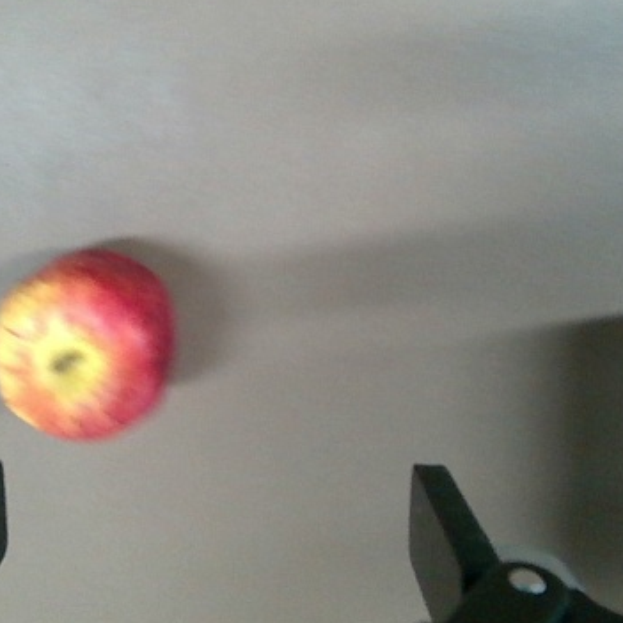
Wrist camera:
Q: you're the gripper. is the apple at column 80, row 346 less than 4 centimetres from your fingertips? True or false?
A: False
